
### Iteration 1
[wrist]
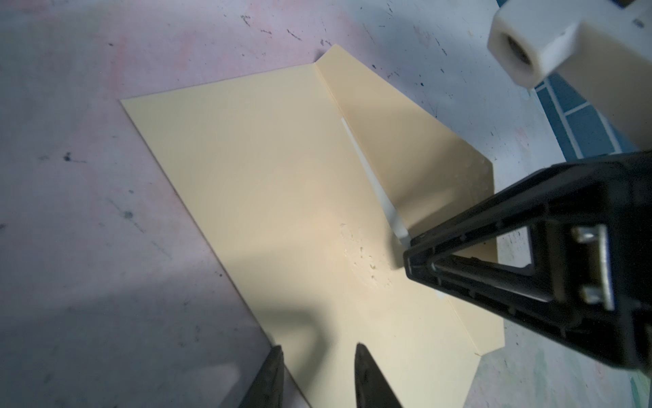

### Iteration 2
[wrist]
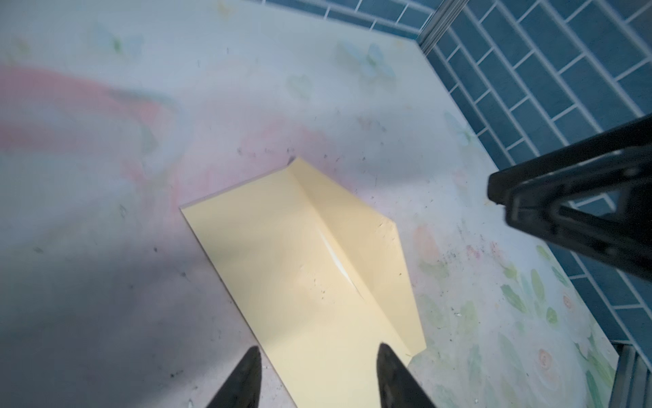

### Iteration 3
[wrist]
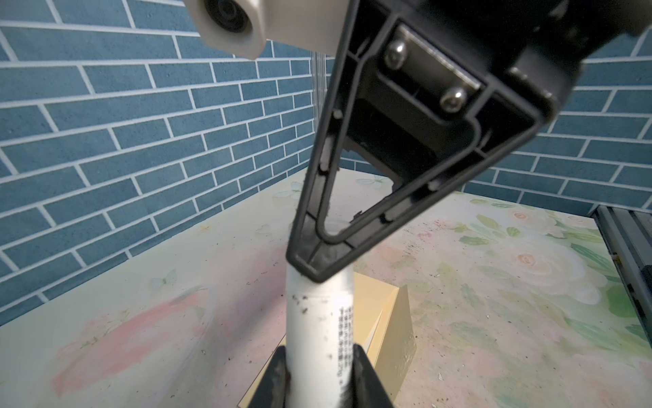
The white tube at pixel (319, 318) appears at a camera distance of 76 millimetres.
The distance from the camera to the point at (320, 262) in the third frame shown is 76 millimetres.
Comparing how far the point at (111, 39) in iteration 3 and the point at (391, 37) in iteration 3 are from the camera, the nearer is the point at (391, 37) in iteration 3.
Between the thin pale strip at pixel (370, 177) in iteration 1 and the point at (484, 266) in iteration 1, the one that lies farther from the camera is the thin pale strip at pixel (370, 177) in iteration 1.
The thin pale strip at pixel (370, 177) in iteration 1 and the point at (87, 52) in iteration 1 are 145 millimetres apart.
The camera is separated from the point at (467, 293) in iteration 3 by 331 millimetres.
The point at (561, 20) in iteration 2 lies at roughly 404 millimetres from the camera.
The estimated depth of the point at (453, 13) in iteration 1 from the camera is 296 millimetres.
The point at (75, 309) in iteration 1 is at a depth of 74 millimetres.
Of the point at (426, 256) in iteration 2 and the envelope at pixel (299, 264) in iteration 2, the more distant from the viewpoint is the point at (426, 256) in iteration 2.
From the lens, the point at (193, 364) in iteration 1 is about 85 millimetres away.
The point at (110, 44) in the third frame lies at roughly 363 millimetres from the camera.
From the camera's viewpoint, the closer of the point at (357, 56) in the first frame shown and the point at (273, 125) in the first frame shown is the point at (273, 125) in the first frame shown.
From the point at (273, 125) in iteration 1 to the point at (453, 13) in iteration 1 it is 333 millimetres.
